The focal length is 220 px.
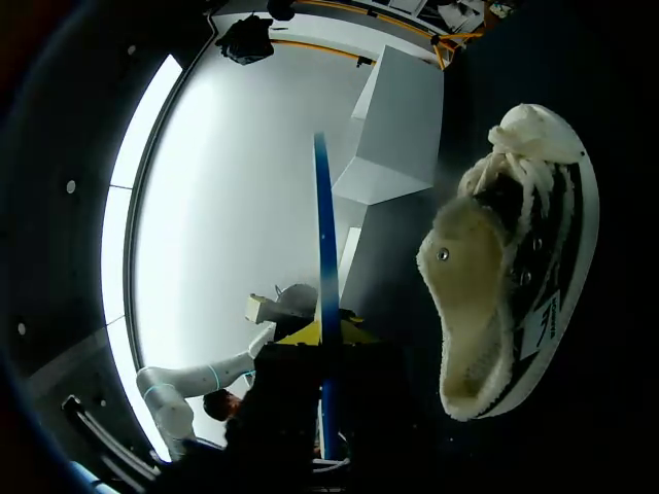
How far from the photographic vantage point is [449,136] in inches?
11.36

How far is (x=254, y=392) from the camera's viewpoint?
5.9cm

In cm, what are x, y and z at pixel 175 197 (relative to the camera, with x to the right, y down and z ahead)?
(-128.2, -39.4, 141.9)

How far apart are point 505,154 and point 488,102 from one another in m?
0.217

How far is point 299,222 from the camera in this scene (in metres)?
1.546

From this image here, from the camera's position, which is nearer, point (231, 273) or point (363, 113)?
point (363, 113)

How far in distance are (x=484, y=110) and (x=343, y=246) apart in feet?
4.647

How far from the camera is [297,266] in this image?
1583 millimetres

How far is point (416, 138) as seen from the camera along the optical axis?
1.024 feet

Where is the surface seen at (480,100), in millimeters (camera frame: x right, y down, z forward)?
(218, -211, 206)

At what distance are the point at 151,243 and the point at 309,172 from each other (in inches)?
60.01

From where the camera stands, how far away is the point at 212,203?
4.792 ft

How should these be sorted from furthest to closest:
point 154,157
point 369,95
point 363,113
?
1. point 154,157
2. point 363,113
3. point 369,95

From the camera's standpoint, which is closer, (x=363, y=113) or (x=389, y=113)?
(x=389, y=113)

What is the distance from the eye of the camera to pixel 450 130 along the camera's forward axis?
286 mm

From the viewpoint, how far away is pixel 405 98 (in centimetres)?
30.3

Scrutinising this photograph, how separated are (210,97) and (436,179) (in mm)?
1980

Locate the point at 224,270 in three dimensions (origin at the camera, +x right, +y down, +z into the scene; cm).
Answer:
(-81.9, 19.5, 152.6)

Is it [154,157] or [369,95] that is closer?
[369,95]

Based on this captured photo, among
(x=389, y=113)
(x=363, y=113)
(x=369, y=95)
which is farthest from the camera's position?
(x=363, y=113)

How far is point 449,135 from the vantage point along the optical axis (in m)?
0.289

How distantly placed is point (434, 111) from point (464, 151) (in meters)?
0.132

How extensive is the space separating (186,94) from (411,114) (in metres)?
2.134
